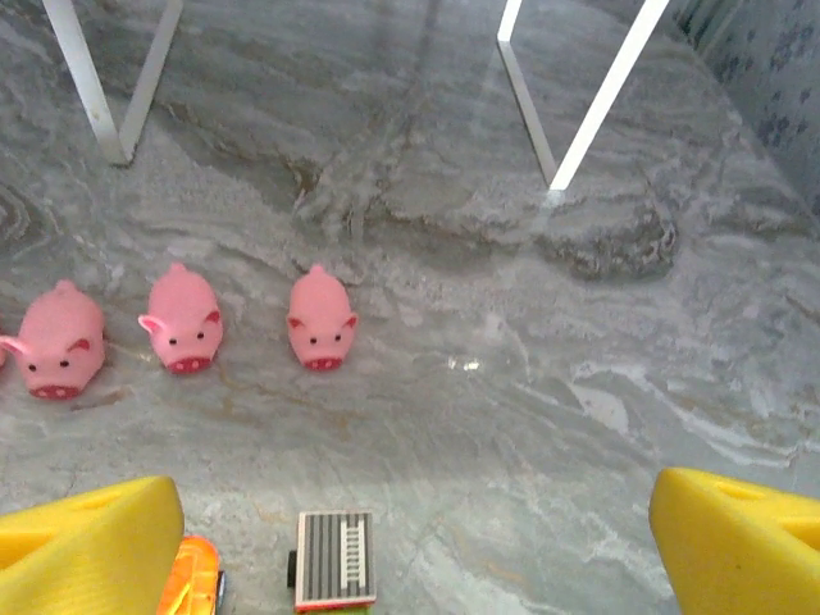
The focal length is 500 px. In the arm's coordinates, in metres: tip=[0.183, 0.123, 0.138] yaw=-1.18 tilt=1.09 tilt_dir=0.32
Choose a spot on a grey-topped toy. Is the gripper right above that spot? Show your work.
Grey-topped toy: pixel (336, 577)
Where the gripper would land: (381, 575)
Gap right in the image ≈ -0.015 m
Gap up in the image ≈ 0.000 m
Image right, in the arm's axes = (cos(yaw), sin(yaw)) = (cos(-1.18), sin(-1.18)) = (0.381, -0.925)
Image up, in the arm's axes = (-sin(yaw), cos(yaw)) = (0.925, 0.381)
Move = gap right × image right + gap up × image up = -0.015 × (0.381, -0.925) + 0.000 × (0.925, 0.381) = (-0.006, 0.014) m
Target = tip + move = (0.183, 0.123) + (-0.006, 0.014) = (0.177, 0.137) m
Length of the move = √((-0.006)² + 0.014²) = 0.015 m
Lined up (within 0.02 m)? 0.015 < 0.02, so yes
